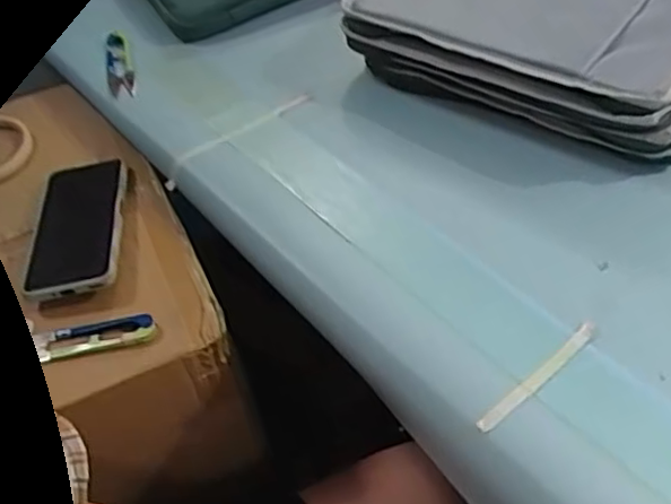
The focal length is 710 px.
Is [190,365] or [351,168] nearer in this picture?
[190,365]

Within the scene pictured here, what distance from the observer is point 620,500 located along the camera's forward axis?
16.21 inches

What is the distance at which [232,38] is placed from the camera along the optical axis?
689 mm

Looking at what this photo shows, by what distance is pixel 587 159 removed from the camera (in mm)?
580

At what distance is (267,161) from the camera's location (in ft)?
1.934

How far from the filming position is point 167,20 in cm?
68.6

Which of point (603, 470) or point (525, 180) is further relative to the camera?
point (525, 180)

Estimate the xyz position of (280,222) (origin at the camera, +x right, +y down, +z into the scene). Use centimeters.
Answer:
(-4.2, -2.3, 54.9)

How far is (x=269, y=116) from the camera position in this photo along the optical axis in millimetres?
630

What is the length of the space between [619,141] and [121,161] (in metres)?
0.413

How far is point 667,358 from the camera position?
469mm

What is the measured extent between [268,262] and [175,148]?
0.135 m

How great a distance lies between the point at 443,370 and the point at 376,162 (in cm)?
19.5

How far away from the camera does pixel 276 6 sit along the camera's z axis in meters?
0.721

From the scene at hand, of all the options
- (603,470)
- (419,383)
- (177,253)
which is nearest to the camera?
(603,470)

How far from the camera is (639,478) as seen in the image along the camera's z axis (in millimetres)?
421

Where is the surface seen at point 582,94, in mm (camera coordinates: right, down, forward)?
(190, -121, 549)

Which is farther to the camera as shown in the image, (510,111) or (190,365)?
(510,111)

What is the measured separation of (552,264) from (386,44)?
0.779ft

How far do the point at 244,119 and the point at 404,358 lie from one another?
0.267 m

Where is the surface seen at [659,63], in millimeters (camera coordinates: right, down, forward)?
(258, -150, 569)

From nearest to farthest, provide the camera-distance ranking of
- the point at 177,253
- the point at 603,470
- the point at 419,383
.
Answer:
the point at 603,470 → the point at 419,383 → the point at 177,253

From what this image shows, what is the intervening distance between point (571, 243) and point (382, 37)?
0.234 m
